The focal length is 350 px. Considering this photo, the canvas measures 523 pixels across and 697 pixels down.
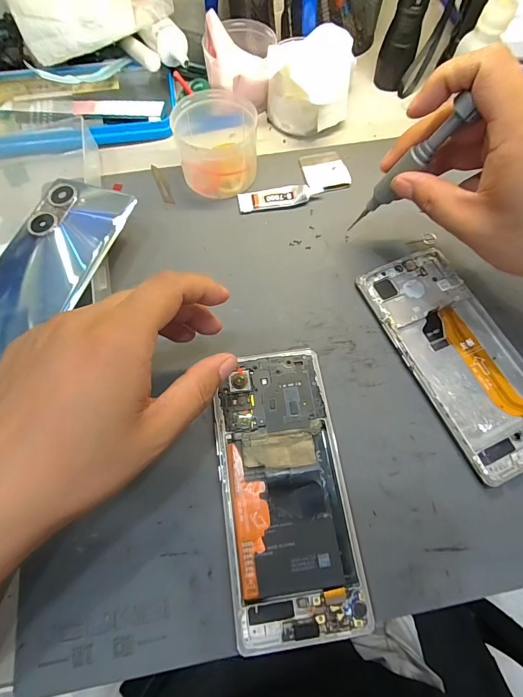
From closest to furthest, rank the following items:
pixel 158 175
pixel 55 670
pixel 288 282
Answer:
pixel 55 670
pixel 288 282
pixel 158 175

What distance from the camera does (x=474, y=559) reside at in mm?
201

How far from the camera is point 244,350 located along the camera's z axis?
0.809ft

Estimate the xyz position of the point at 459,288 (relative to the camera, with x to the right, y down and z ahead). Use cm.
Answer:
(14.6, -4.4, 26.1)

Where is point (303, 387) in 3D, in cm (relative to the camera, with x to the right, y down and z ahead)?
(2.7, 2.5, 23.0)

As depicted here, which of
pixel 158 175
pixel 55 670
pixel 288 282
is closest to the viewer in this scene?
pixel 55 670

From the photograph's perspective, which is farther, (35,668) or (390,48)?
(390,48)

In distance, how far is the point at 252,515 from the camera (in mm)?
201

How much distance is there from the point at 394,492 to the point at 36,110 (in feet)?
1.41

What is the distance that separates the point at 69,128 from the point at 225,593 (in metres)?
0.38

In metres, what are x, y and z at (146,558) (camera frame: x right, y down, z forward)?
(-0.065, 0.119, 0.200)

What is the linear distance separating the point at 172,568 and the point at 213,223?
0.24m

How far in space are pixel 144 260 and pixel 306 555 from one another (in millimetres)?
228

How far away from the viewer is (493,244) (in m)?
0.18

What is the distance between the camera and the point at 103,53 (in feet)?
1.12

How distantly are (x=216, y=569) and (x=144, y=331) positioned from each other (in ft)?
0.47

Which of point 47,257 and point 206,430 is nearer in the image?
point 206,430

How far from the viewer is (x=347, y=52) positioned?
0.30m

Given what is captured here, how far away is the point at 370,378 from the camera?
0.791ft

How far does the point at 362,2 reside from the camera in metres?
0.35

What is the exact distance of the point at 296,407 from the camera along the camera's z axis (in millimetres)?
224

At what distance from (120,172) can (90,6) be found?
0.14 m

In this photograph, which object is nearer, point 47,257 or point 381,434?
point 381,434
